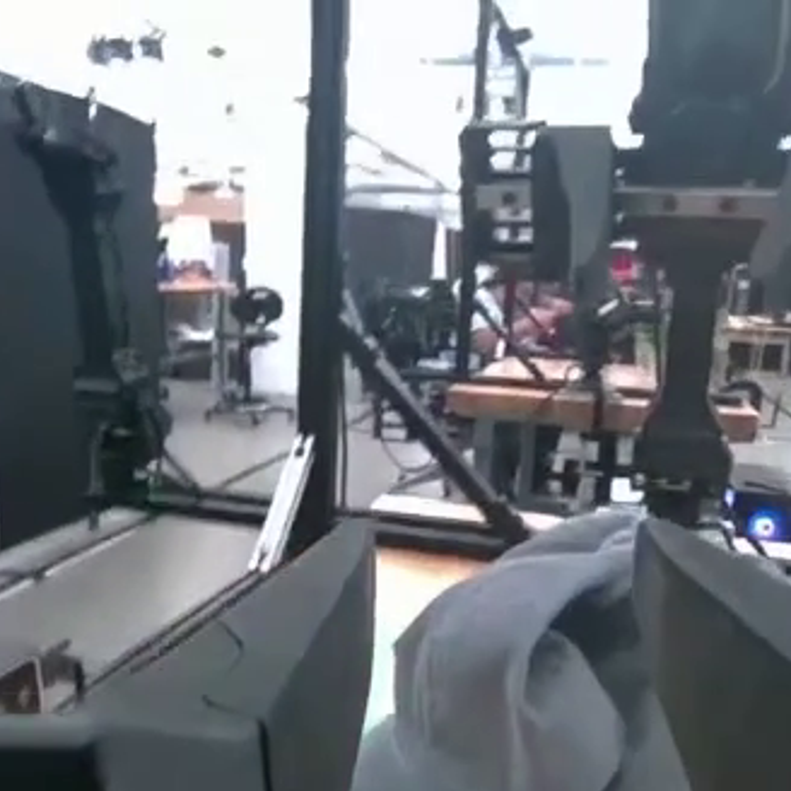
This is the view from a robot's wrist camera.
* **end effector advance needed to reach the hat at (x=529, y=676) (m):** 0.134
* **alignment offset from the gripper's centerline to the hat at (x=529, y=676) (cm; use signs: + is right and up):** (3.0, -12.4)
